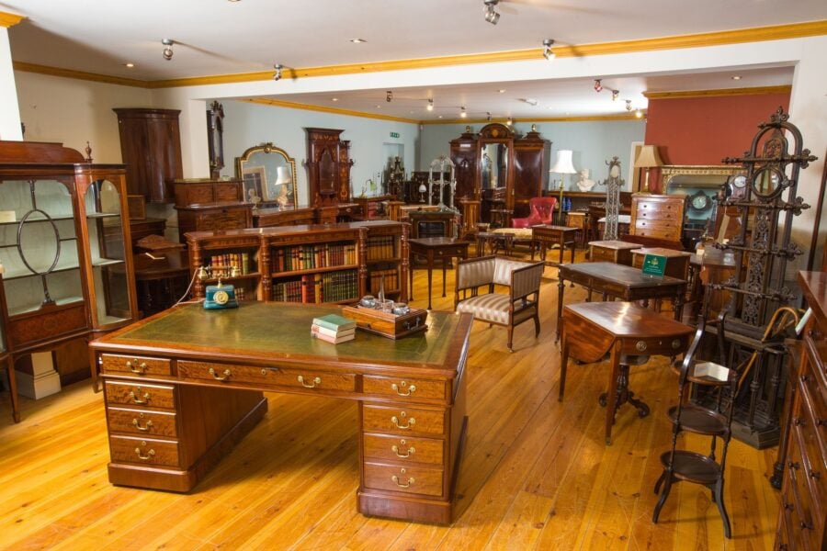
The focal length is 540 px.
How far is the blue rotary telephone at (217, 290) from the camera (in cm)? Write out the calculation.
Edge pixels: (208, 267), (208, 309)
Real size across the view ~ 27.5 cm
Apparent size = 309 - 267 = 42 px
Distance from the camera = focal length * real size / apparent size = 540 * 27.5 / 42 = 353.6 cm
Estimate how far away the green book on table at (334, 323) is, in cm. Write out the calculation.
Edge pixels: (313, 319), (356, 326)
Real size across the view ~ 23.2 cm
Apparent size = sqrt((356 - 313)**2 + (326 - 319)**2) = 44 px
Distance from the camera = focal length * real size / apparent size = 540 * 23.2 / 44 = 284.7 cm
